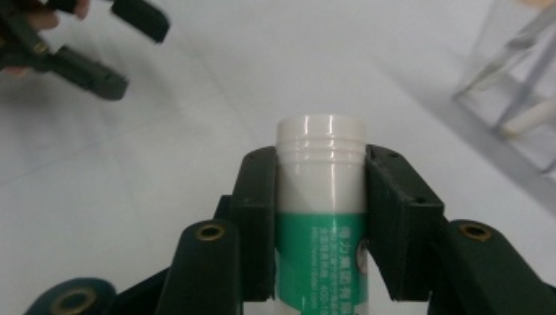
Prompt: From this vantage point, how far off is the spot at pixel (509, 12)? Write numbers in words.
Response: twenty centimetres

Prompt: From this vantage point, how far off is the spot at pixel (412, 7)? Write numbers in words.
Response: thirty-four centimetres

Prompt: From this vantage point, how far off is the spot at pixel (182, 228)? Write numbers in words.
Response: twenty-two centimetres

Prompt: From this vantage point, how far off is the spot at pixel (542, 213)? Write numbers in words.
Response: twenty-one centimetres

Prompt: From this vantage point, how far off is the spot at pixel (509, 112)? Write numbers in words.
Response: twenty-three centimetres

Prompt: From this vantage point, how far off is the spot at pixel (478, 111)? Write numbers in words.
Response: twenty-five centimetres

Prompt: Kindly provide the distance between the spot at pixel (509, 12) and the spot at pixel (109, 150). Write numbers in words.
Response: twenty-seven centimetres

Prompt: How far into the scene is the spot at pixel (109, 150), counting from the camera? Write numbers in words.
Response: twenty-six centimetres

